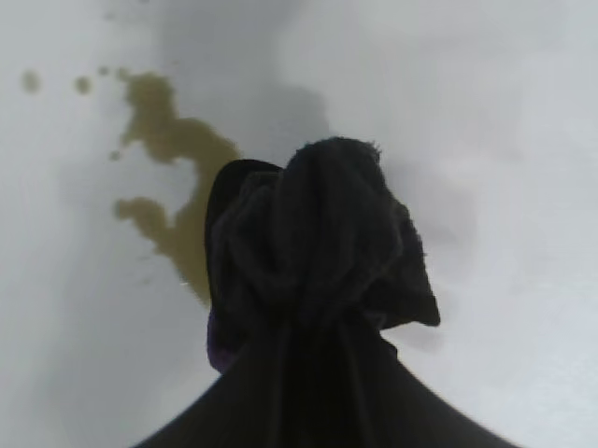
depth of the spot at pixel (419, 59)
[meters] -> 0.195
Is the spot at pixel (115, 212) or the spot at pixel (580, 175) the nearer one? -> spot at pixel (580, 175)
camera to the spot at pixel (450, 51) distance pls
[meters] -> 0.193
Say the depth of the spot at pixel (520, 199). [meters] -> 0.184
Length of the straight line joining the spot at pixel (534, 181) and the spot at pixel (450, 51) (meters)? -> 0.061
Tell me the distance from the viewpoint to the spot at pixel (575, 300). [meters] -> 0.190
